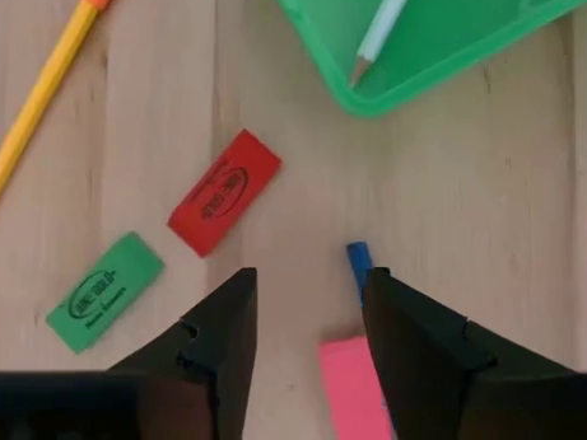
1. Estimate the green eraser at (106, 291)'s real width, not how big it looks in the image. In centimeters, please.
2.0 cm
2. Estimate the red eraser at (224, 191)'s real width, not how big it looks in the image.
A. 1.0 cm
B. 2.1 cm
B.
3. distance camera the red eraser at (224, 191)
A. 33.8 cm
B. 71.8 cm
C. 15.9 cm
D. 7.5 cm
C.
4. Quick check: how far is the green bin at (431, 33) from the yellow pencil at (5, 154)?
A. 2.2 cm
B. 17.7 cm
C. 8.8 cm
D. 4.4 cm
B.
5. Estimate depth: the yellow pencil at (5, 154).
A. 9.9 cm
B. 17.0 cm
B.
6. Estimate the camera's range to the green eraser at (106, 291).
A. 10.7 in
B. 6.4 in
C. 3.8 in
B.
